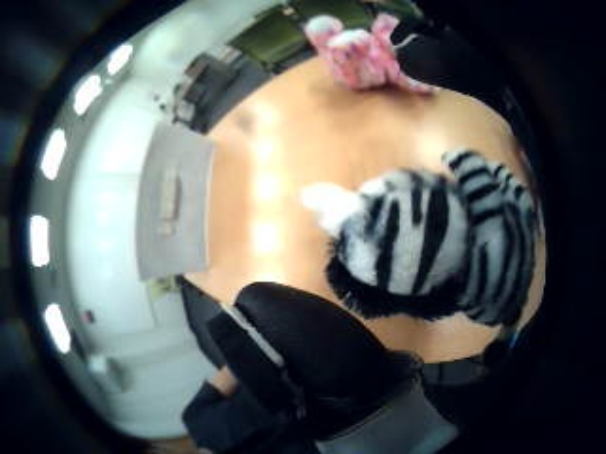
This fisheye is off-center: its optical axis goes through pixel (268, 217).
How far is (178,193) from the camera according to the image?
27.1 cm

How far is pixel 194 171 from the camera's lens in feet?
0.967

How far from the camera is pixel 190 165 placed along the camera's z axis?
11.33 inches

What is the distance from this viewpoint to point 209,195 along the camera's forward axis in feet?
1.050

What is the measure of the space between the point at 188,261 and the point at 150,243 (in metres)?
0.088

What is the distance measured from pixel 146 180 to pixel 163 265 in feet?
0.552

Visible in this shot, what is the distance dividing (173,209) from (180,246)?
79 mm

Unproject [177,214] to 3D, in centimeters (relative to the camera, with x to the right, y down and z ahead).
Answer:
(-18.7, -0.5, 26.7)

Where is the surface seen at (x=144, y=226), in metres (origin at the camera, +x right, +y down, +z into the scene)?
(-0.230, 0.016, 0.219)

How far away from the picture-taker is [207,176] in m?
0.318

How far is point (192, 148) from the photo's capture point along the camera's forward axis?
28.9 centimetres

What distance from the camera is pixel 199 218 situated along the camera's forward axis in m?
0.303

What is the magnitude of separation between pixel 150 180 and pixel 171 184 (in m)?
0.043

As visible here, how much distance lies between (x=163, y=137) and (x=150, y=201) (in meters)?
0.138

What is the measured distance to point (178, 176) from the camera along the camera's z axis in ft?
0.887

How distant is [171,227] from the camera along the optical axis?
25.8 cm

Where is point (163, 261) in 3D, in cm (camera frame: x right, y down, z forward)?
(-20.7, 8.8, 24.2)

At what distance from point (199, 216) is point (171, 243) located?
0.083 metres
